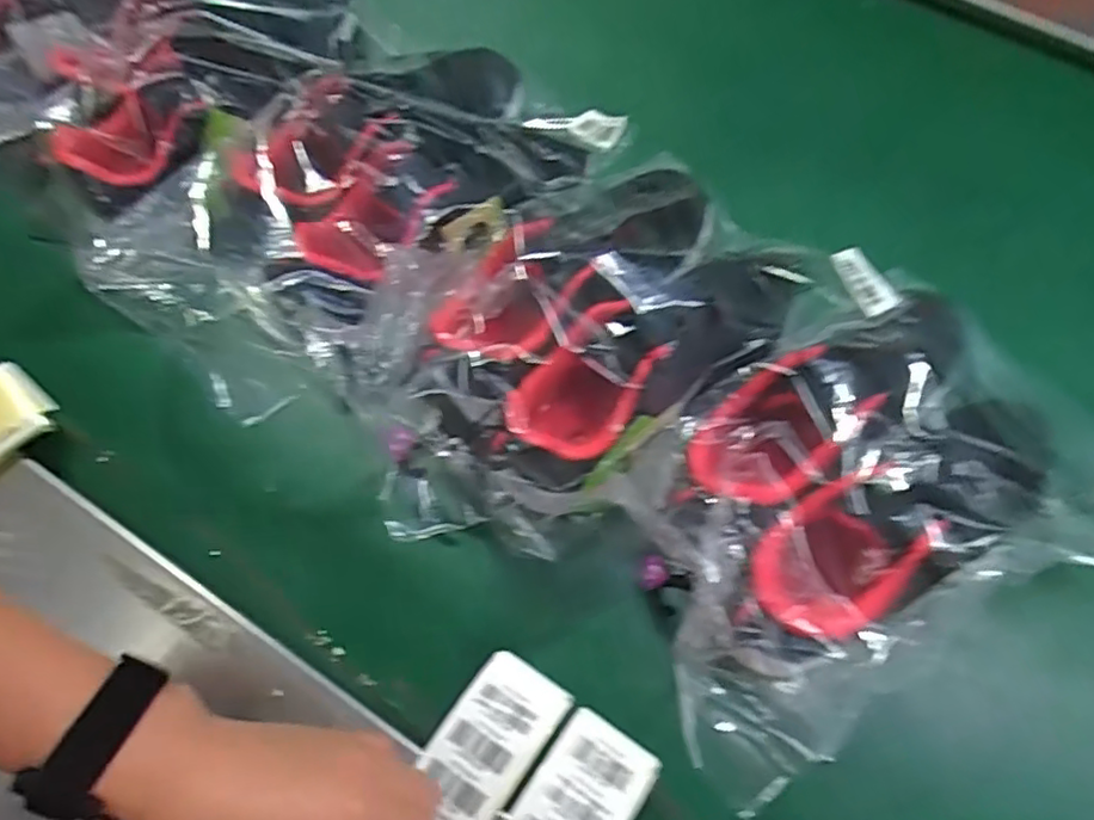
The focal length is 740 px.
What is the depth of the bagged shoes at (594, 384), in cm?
48.8
